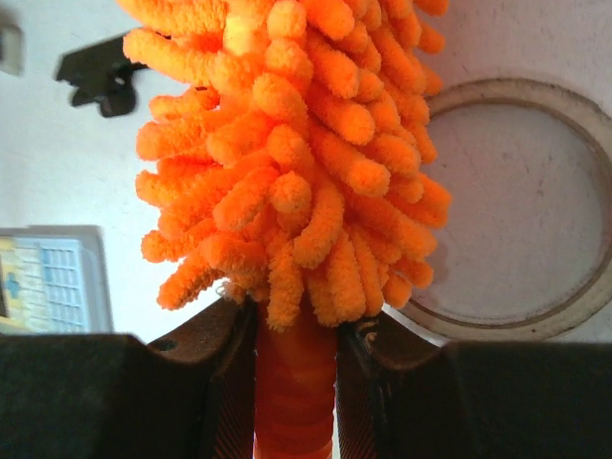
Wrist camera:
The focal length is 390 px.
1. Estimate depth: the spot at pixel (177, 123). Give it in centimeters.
9.7 centimeters or so.
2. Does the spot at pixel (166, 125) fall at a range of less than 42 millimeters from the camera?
no
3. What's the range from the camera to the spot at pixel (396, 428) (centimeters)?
Around 5.5 centimeters.
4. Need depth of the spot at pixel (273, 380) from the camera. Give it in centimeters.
Somewhere near 10.7 centimeters.
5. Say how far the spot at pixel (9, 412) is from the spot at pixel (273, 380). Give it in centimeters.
Roughly 8.3 centimeters in a straight line.
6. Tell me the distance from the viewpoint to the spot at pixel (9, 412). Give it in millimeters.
30 millimeters or so.
